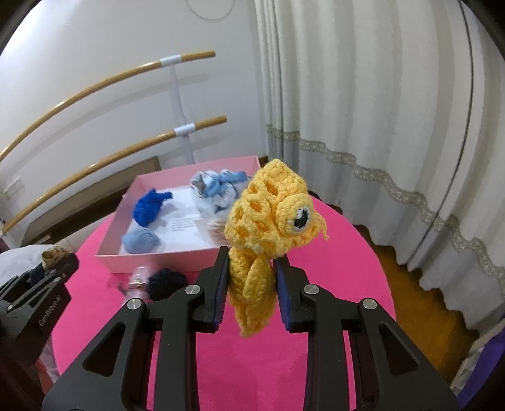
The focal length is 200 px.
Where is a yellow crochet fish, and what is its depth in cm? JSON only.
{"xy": [271, 218], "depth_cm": 9.2}
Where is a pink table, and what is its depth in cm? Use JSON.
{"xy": [364, 274], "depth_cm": 20.0}
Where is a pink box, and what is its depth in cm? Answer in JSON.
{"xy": [151, 261], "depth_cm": 21.1}
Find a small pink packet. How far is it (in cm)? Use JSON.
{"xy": [139, 280], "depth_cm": 18.5}
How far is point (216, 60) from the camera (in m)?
1.052
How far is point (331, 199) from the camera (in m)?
1.155
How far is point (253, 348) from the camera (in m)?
0.155
